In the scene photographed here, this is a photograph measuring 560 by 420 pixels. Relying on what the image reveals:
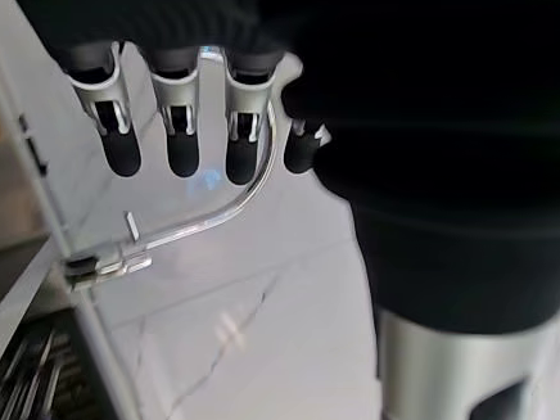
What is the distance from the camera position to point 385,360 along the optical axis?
7.6 cm

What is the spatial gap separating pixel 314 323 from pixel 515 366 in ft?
2.308

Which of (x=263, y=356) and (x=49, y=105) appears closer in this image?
(x=49, y=105)

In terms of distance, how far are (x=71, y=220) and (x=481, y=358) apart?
60.0cm

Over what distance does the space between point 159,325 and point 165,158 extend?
10.71 inches

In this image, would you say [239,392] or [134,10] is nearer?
[134,10]

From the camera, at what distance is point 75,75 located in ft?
0.393

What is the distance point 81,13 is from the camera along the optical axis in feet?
0.229

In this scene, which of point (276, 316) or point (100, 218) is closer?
point (100, 218)

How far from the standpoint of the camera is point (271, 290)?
704 millimetres

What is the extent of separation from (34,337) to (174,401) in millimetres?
341

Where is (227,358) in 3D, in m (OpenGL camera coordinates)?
(-0.094, -0.269, -0.689)

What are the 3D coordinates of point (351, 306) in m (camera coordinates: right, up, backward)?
(0.136, -0.188, -0.773)

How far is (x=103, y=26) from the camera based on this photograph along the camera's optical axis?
0.072 m

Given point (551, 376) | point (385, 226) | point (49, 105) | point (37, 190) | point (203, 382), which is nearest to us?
point (385, 226)

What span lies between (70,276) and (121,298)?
0.174 m

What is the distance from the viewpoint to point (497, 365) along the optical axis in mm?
69

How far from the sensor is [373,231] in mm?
64

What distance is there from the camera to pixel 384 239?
63 millimetres

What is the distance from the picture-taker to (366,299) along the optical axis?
0.785m

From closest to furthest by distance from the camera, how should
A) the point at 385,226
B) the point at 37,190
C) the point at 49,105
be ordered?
1. the point at 385,226
2. the point at 37,190
3. the point at 49,105

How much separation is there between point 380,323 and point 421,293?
1.2cm

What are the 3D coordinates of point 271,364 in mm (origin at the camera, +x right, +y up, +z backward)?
(-16, -290, -724)
